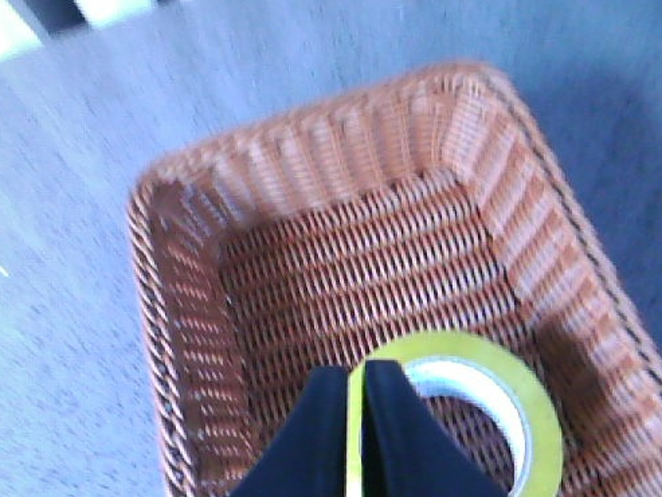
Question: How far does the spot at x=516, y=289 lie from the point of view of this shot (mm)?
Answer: approximately 387 millimeters

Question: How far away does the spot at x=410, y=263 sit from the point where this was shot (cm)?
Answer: approximately 41.5 centimeters

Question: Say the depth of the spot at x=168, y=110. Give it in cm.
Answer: approximately 51.8 centimeters

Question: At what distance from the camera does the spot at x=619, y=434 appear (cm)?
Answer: approximately 32.1 centimeters

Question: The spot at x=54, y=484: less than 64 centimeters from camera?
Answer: yes

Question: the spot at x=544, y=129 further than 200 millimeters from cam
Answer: yes

